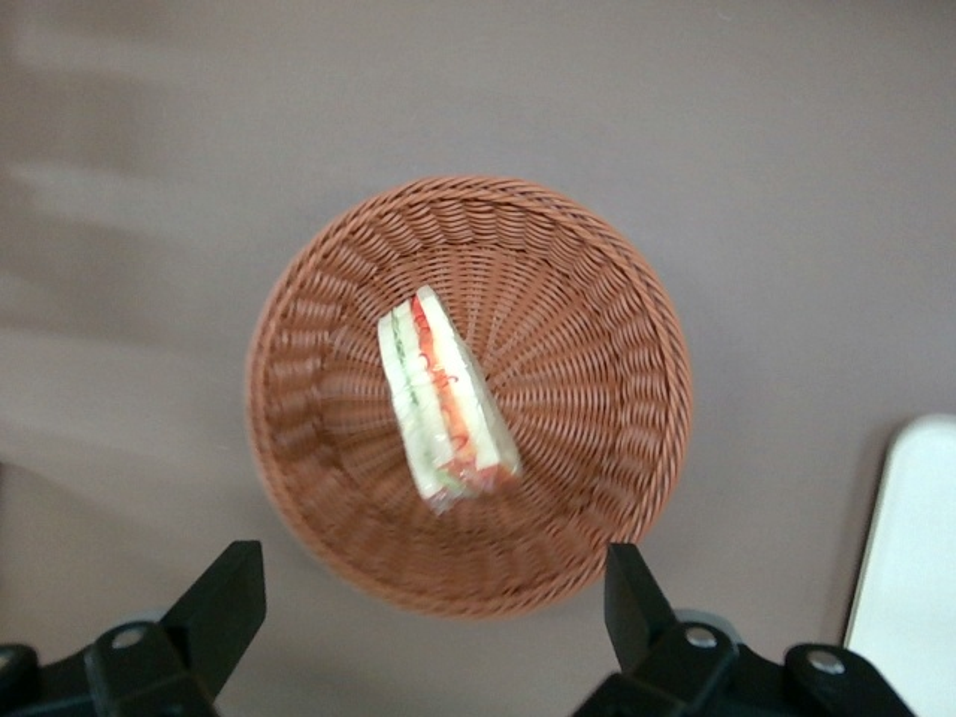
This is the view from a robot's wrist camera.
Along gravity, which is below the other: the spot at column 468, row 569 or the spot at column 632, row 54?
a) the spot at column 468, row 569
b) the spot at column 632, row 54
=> b) the spot at column 632, row 54
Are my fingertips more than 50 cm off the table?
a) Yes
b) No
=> b) No
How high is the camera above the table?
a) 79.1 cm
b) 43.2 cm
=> b) 43.2 cm
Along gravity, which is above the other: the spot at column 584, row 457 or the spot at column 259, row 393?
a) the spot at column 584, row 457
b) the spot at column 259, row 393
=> b) the spot at column 259, row 393
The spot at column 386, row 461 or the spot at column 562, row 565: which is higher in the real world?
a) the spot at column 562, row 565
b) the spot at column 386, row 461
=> a) the spot at column 562, row 565
